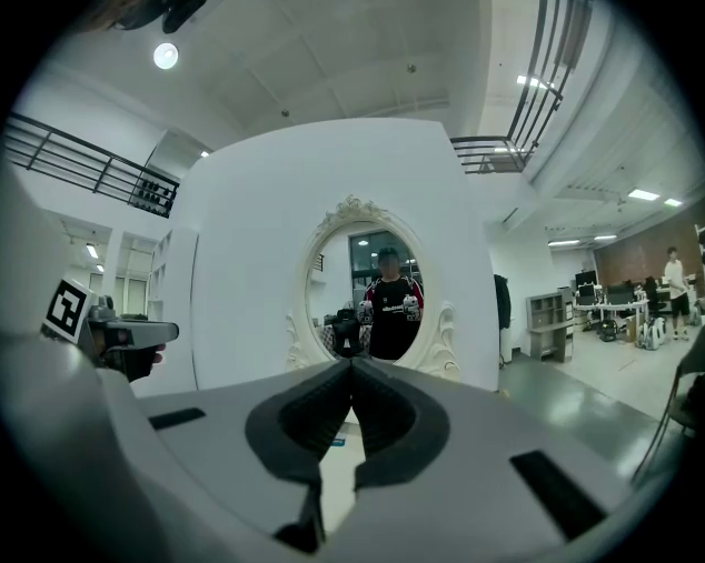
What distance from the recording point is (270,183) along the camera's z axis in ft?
2.846

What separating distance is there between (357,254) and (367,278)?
9.9cm

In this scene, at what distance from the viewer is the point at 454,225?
0.517m

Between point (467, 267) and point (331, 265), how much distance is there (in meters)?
0.498

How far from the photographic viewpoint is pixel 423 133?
594 mm

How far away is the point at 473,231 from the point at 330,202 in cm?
57.5

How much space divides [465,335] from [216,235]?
1.616 metres

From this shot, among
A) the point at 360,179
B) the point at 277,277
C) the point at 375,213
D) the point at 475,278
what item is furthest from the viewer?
the point at 277,277

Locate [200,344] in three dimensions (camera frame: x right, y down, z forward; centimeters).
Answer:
(-119.7, 50.7, 100.9)

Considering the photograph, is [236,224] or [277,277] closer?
[277,277]

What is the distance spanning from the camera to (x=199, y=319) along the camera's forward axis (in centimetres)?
104.0

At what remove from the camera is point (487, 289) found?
461 mm

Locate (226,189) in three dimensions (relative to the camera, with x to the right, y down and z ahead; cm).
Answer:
(-107.7, -78.6, 111.7)

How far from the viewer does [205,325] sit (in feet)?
3.273

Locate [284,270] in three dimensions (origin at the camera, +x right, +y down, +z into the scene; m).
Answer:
(-0.313, -0.051, 0.735)

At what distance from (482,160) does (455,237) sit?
286.5 cm

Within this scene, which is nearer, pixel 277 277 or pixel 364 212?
pixel 364 212

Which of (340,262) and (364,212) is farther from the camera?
(340,262)

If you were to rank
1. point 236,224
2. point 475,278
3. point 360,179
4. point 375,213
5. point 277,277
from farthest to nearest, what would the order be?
1. point 236,224
2. point 277,277
3. point 360,179
4. point 375,213
5. point 475,278

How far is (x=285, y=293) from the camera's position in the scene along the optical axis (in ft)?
2.365

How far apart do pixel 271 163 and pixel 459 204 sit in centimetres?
112.4

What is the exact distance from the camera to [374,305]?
1.990 feet

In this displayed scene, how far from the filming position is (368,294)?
24.32 inches
